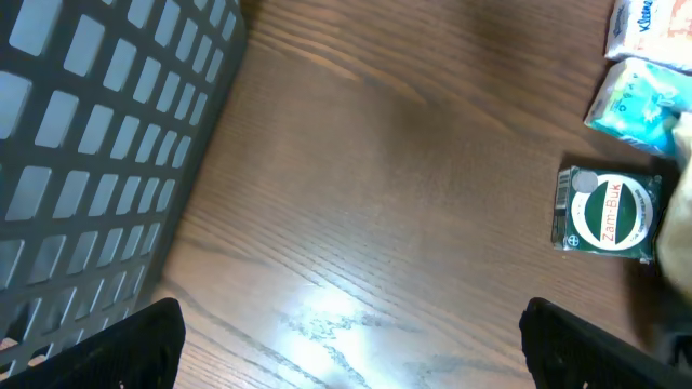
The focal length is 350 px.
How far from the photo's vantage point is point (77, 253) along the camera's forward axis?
19.6cm

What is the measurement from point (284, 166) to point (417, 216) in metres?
0.124

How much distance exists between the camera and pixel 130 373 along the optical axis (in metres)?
0.074

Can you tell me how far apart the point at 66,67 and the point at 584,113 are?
1.125 feet

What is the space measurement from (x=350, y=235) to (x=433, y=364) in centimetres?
12.7

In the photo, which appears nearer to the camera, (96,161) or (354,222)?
(96,161)

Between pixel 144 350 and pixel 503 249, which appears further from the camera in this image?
pixel 503 249

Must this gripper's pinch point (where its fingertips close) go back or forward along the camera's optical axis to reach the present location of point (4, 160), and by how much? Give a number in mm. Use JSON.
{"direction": "forward", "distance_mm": 43}

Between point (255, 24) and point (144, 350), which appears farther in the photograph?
point (255, 24)

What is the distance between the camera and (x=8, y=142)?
137 millimetres

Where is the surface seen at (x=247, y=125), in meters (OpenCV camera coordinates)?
(-0.092, -0.064, 0.321)

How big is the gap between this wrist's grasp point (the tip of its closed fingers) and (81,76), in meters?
0.163

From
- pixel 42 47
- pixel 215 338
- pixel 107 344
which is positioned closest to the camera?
pixel 107 344

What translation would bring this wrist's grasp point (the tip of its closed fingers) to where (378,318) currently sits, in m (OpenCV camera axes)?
(0.027, 0.070, 0.202)

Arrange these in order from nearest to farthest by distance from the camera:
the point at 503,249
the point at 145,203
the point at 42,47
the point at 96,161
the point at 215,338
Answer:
the point at 42,47
the point at 96,161
the point at 145,203
the point at 503,249
the point at 215,338

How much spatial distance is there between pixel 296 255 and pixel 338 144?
0.105 meters

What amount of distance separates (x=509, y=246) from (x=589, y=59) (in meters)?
0.168

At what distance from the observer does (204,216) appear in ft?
1.054

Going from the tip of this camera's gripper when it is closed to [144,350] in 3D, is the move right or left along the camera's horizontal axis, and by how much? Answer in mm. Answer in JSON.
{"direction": "left", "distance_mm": 45}

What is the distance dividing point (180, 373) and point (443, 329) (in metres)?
0.240

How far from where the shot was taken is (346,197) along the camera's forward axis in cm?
30.6

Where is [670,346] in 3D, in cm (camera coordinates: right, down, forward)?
(24.9, 11.6, 26.9)

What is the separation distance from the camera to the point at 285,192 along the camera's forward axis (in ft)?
1.027

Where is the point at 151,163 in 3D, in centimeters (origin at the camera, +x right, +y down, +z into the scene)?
(-13.3, -2.2, 23.7)

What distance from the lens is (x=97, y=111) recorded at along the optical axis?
6.91 inches

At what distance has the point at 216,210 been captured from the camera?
0.320 meters

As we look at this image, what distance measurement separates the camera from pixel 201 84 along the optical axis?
0.265 metres
